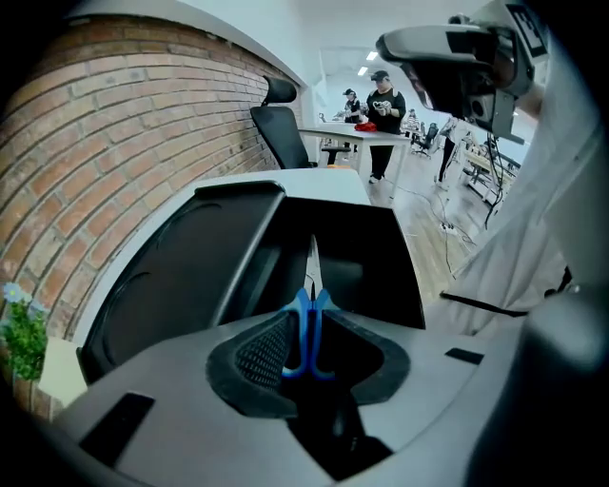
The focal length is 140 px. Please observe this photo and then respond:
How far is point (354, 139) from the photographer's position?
1.036 metres

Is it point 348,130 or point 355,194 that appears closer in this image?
point 355,194

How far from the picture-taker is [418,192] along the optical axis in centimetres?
173.4

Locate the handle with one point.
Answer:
[307,322]

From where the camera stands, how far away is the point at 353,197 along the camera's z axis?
29.0cm

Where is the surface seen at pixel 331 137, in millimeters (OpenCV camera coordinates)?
(247, -1056, 1267)

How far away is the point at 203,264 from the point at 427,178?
3326mm

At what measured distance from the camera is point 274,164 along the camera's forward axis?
127.8cm

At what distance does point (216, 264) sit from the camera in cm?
9.8

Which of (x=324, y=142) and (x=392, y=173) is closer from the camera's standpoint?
(x=392, y=173)

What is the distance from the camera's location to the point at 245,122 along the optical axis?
2.446ft

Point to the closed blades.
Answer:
(311, 258)

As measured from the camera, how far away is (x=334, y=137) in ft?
4.027

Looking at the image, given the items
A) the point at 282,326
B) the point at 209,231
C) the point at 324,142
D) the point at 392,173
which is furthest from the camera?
the point at 324,142

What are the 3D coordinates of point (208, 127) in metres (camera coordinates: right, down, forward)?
(-0.468, -0.538, 0.496)

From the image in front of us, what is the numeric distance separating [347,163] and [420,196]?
1.386 metres

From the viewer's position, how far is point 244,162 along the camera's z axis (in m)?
0.825

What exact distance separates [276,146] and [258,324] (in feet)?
3.402

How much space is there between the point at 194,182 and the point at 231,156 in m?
0.314
